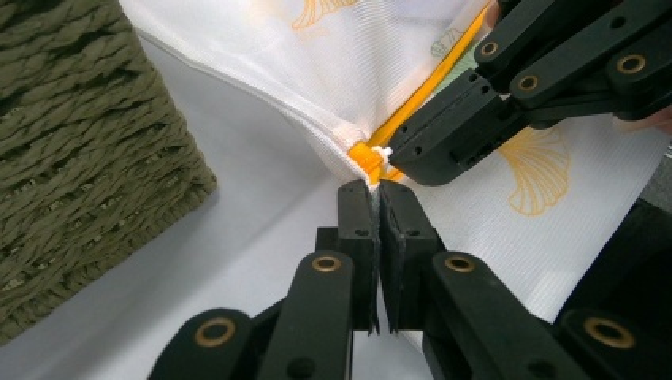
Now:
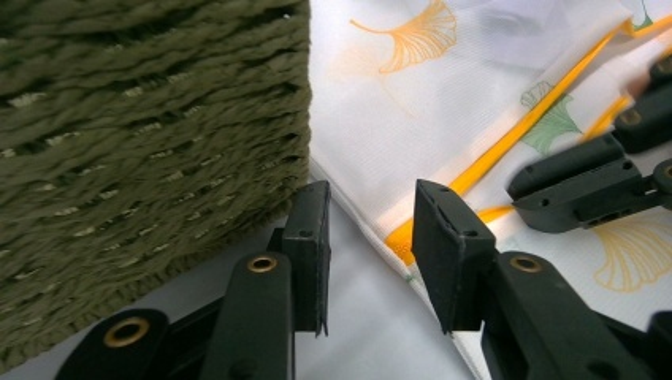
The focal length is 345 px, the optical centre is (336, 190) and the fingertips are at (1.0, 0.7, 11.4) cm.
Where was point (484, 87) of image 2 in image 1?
[393, 42]
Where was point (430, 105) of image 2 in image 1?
[349, 57]
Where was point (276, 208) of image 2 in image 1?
[180, 201]
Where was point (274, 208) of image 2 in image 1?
[177, 202]
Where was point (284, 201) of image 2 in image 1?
[187, 194]
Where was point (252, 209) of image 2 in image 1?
[149, 207]
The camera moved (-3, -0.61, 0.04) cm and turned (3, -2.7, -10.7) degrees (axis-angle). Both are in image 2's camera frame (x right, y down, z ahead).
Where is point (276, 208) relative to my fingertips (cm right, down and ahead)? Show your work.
In image 1: (180, 201)
Lens distortion: small
Corrected for the turn = (180, 201) rotated by (-3, 2.7, 10.7) degrees = (198, 191)
Shift in x = 198 - 276 = -78 px
Pixels from centre = 198 - 336 = -138 px
Depth = (focal length * move right - pixels from centre * move ahead) / shift = (345 * (-3) - (-138) * 0.04) / (-78) = (-1035 - (-5.52)) / (-78) = -1029.48 / (-78) = 13.2 cm
Right of the camera = (x - centre x) * depth / focal length = (276 - 336) * 13.2 / 345 = -2.3 cm
Down from the camera = (y - centre y) * depth / focal length = (208 - 190) * 13.2 / 345 = 0.7 cm
Offset = (right, down, depth) - fingertips = (-2.3, 0.7, 13.2) - (1.0, 0.7, 11.4) = (-3.3, 0.0, 1.8) cm
Would the fingertips close on that exact spot? no
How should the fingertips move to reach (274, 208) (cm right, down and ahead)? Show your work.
In image 1: (177, 202)
Lens distortion: small
Corrected for the turn = (177, 202) rotated by (-3, 2.7, 10.7) degrees = (195, 192)
Shift in x = 195 - 274 = -79 px
Pixels from centre = 195 - 336 = -141 px
Depth = (focal length * move right - pixels from centre * move ahead) / shift = (345 * (-3) - (-141) * 0.04) / (-79) = (-1035 - (-5.64)) / (-79) = -1029.36 / (-79) = 13.0 cm
Right of the camera = (x - centre x) * depth / focal length = (274 - 336) * 13.0 / 345 = -2.3 cm
Down from the camera = (y - centre y) * depth / focal length = (208 - 190) * 13.0 / 345 = 0.7 cm
Offset = (right, down, depth) - fingertips = (-2.3, 0.7, 13.0) - (1.0, 0.7, 11.4) = (-3.3, 0.0, 1.6) cm
Would the fingertips close on that exact spot? no
